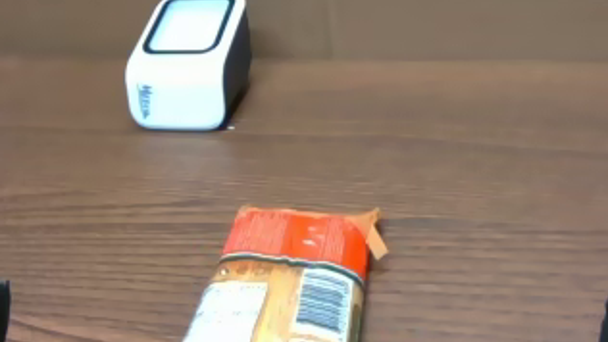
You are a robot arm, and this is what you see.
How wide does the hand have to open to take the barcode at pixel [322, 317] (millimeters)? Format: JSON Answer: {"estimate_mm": 25}
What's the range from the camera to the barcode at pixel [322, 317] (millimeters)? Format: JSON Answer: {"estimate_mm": 299}
